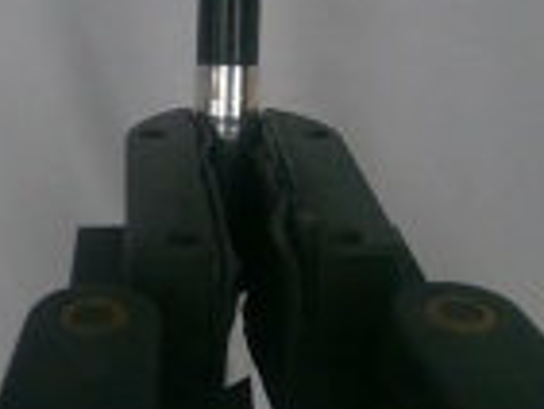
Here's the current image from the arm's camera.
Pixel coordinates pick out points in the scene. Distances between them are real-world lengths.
line length the spot at (422,5) to the spot at (353,387):
3.6 inches
foreground pick, the spot at (422,5) vs the spot at (287,391):
the spot at (287,391)
range delta the spot at (233,183) minus the spot at (109,314):
1.0 inches
the spot at (287,391)–the spot at (25,94) distance:
3.5 inches
measured depth of the spot at (345,36):
5.8 inches
depth of the spot at (353,387):
3.0 inches
distance the spot at (109,314) to the spot at (233,183):
1.1 inches
